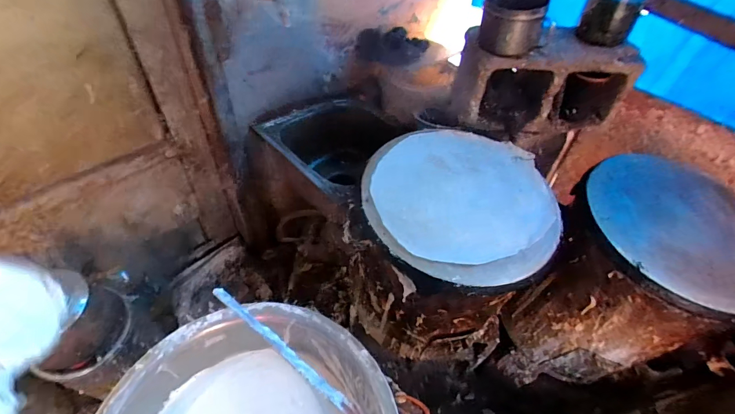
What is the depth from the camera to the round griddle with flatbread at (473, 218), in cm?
71.4
